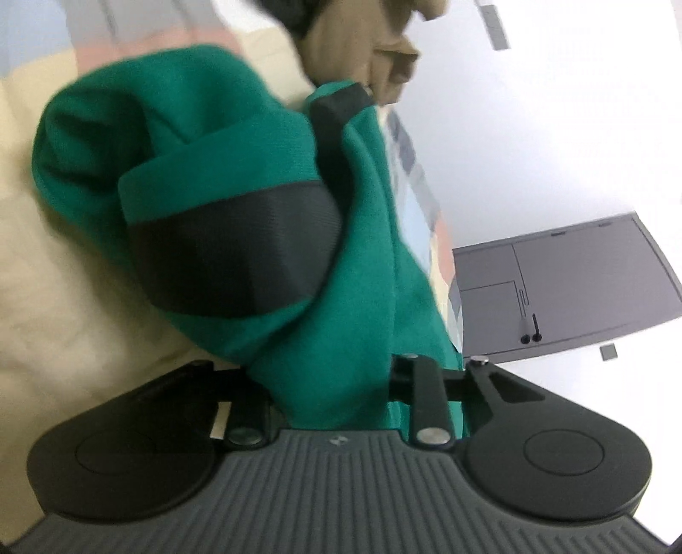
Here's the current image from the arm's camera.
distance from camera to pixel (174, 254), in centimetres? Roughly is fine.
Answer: 8 cm.
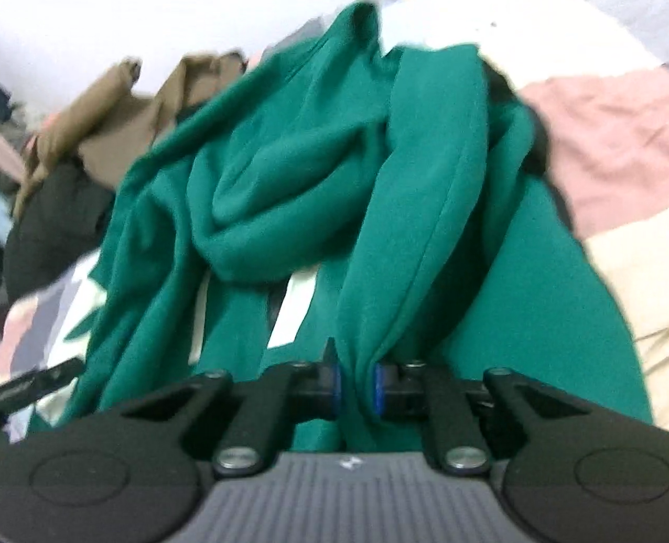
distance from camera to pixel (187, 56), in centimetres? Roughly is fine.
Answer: 67 cm.
